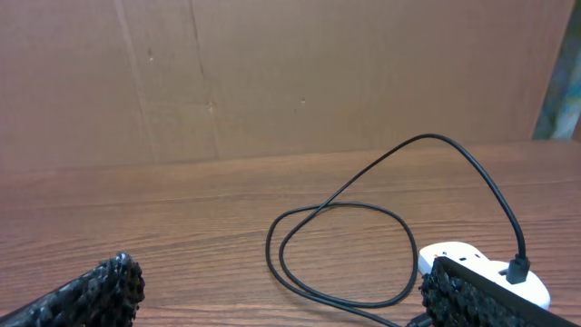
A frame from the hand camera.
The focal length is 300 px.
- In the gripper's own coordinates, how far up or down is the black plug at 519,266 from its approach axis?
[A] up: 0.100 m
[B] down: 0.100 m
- B
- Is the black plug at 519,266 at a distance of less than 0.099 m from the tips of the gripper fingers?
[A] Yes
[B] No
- B
